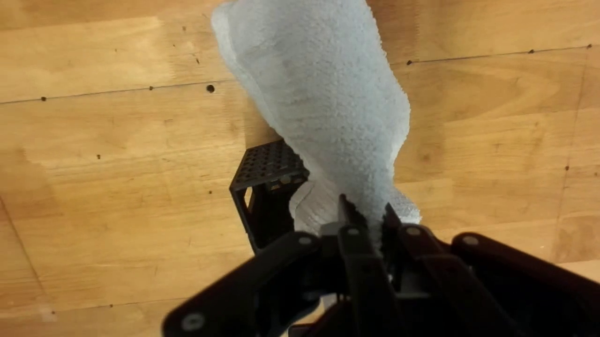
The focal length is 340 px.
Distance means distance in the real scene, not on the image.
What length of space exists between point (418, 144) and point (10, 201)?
541mm

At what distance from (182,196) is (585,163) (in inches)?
21.12

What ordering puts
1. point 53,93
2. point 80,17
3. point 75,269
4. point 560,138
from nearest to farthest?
point 80,17
point 53,93
point 560,138
point 75,269

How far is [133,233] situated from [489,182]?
48.8 cm

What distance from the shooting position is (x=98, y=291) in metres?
0.51

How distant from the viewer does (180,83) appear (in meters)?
0.41

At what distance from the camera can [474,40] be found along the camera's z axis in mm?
400

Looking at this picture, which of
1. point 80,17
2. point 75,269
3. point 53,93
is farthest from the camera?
point 75,269

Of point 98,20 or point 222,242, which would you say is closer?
point 98,20

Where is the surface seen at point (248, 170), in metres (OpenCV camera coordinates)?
(-0.054, 0.000, 0.348)

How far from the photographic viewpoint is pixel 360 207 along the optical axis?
15.2 cm

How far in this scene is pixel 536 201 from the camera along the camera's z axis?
0.47m

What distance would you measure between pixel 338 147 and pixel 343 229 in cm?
4.3

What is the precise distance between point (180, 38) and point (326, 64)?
0.976 ft

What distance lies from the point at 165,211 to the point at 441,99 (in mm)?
385

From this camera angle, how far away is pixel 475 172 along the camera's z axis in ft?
1.50

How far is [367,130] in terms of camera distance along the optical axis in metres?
0.15

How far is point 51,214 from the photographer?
0.46 meters

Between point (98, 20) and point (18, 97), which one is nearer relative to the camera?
point (98, 20)

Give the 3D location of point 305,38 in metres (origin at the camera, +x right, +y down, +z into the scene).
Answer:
(0.002, -0.060, 0.156)

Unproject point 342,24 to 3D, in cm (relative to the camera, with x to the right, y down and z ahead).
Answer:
(1.9, -6.8, 15.8)

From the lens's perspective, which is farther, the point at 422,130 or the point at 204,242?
the point at 204,242

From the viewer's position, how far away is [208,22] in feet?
1.27
